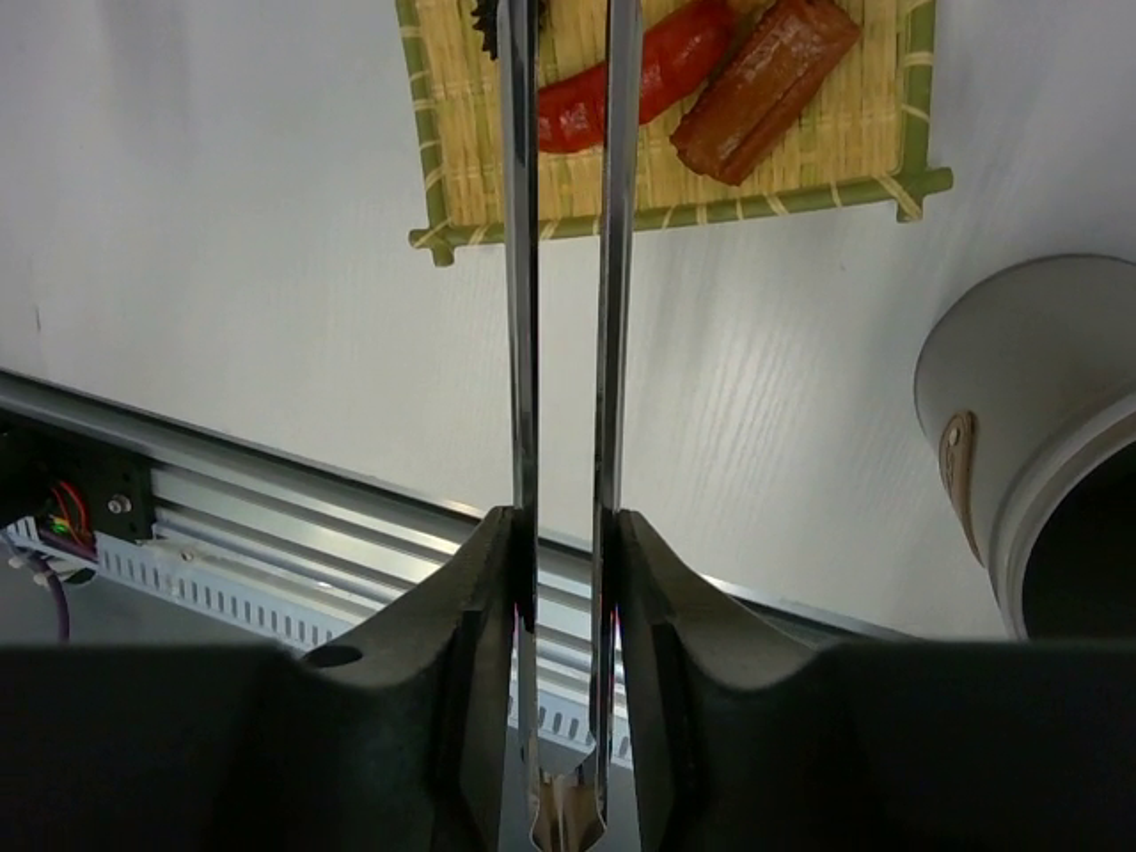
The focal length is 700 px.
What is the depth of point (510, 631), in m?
0.124
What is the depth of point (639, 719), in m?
0.104
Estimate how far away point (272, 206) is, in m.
0.360
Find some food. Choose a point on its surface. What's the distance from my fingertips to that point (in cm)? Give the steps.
Where the fingertips would meet: pixel (566, 524), depth ≈ 14.9 cm
Food: pixel (803, 36), depth ≈ 24.7 cm
Ahead = object depth − fingertip depth = 24.7 − 14.9 = 9.8 cm
Right of the fingertips ≈ 8.4 cm
Down from the fingertips ≈ -16.2 cm
Distance = √(ahead² + right² + down²) = √(9.8² + 8.4² + (-16.2)²) = 20.7 cm
